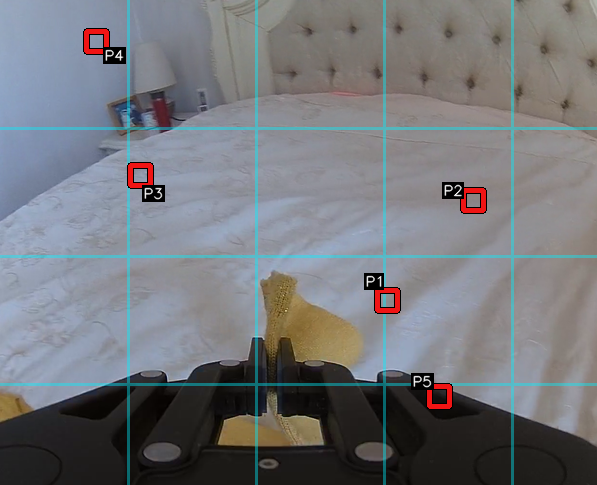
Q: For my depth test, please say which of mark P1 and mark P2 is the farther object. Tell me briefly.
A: It's mark P2.
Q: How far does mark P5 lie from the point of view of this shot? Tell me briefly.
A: 7.6 cm from the camera.
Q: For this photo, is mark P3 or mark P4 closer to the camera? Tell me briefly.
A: Mark P3, by the look of it.
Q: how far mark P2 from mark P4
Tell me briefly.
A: The distance is about 174.7 cm.
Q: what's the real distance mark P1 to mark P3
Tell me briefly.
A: Close to 64.0 cm.
